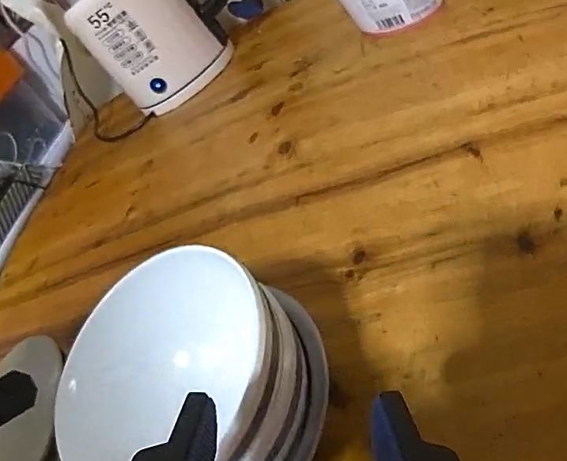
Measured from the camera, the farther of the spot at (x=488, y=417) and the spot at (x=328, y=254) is the spot at (x=328, y=254).
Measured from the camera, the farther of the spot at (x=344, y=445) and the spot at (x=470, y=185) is the spot at (x=470, y=185).
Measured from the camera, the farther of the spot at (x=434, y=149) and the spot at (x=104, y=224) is the spot at (x=104, y=224).
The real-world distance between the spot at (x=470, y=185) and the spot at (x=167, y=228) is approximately 0.242 m.
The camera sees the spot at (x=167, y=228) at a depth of 0.389 m.
